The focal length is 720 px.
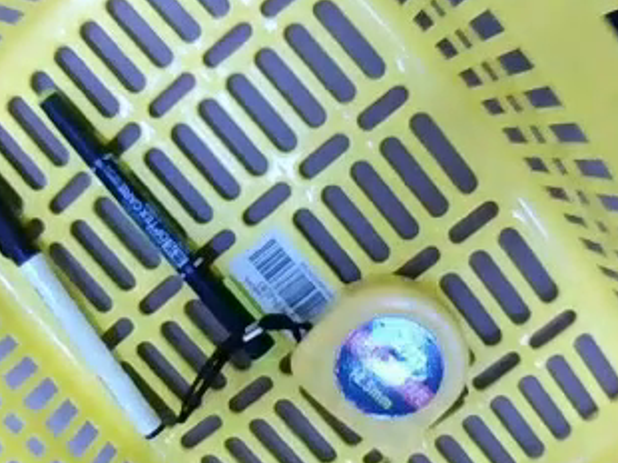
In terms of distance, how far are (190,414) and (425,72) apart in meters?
0.161

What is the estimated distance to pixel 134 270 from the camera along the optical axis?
27.5 cm

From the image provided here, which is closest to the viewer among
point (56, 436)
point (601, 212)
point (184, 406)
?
point (601, 212)

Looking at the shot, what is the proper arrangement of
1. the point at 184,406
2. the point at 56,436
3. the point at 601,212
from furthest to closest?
1. the point at 184,406
2. the point at 56,436
3. the point at 601,212

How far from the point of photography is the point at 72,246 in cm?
27.6

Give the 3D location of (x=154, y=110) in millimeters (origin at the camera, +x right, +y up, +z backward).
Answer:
(-57, 46, -265)

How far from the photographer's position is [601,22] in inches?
5.06

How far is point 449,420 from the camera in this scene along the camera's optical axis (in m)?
0.281

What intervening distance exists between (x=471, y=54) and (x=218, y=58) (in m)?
0.095

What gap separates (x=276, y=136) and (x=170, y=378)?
0.346 feet

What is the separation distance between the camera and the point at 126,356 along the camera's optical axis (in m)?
0.284

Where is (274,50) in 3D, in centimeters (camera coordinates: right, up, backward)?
(-1.2, 6.6, -25.8)

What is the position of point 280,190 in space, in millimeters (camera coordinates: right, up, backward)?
(-11, 15, -268)

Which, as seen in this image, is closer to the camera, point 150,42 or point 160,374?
point 150,42

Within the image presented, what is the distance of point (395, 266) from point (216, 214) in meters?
0.070

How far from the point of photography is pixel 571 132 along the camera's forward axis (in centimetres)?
18.3

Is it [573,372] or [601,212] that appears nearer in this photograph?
[601,212]

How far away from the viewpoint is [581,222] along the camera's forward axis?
23.4 centimetres

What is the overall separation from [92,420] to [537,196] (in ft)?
0.636

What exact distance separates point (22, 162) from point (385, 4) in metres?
0.152

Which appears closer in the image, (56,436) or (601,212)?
(601,212)

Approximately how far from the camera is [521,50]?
6.87 inches

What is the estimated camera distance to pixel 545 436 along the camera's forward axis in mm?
281
